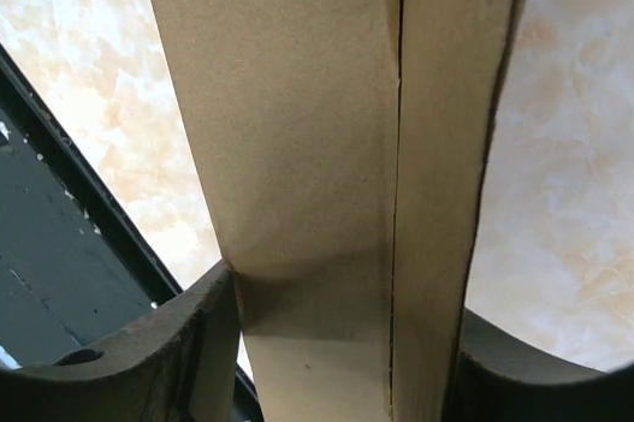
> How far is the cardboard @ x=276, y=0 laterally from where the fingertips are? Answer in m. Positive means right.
-0.005
